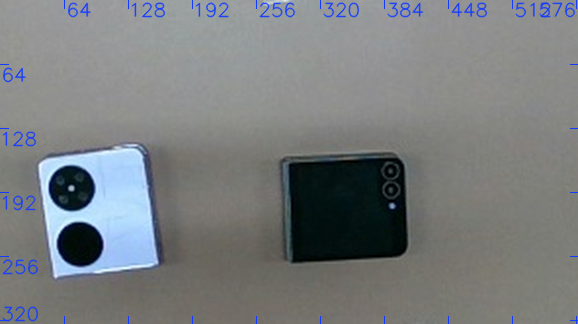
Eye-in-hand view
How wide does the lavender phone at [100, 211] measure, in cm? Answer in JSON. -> {"estimate_cm": 7.5}
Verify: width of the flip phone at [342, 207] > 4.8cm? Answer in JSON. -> {"estimate": true}
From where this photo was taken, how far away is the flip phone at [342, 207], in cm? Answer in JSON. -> {"estimate_cm": 51.6}
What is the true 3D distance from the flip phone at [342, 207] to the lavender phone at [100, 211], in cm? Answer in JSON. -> {"estimate_cm": 16.5}
